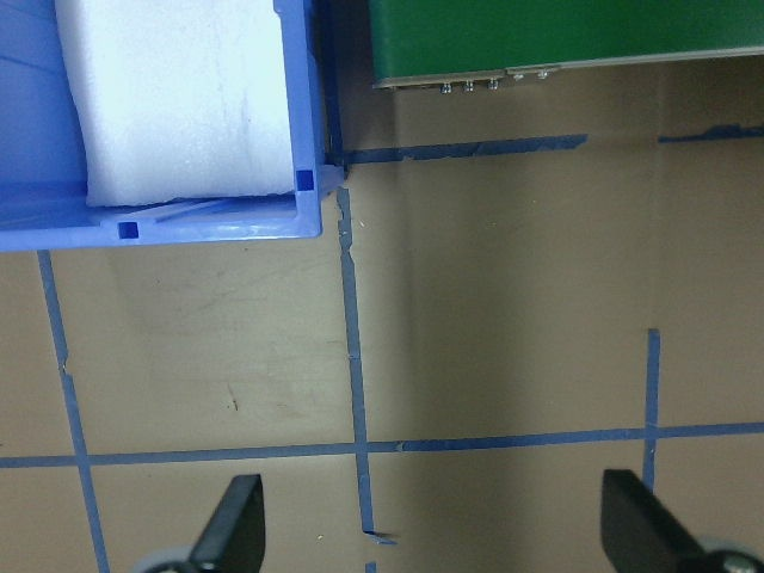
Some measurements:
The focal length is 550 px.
Depth to the blue bin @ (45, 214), please. (in millimetres) Answer: 357 millimetres
How should I move, left or right, to get my gripper in line with the blue bin? Answer: left
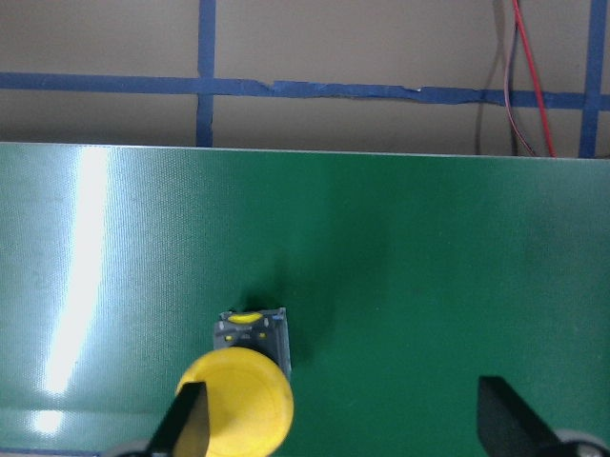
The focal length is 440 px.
Depth to the yellow button @ (251, 404), please. (in millimetres) Answer: 167 millimetres
How should I move, left or right, to get my gripper in line with the yellow button @ (251, 404)? Answer: left
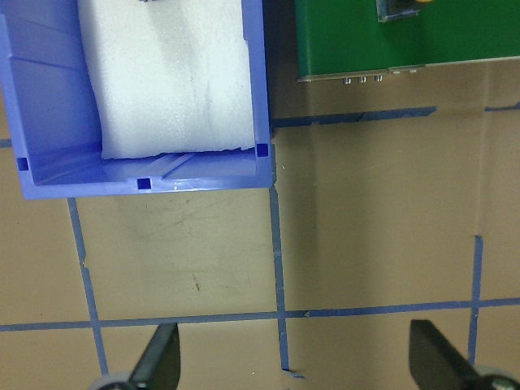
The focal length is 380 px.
Depth to the blue bin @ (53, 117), please. (in millimetres) Answer: 328 millimetres
How should I move, left or right, to get my gripper in line with the blue bin? Answer: left
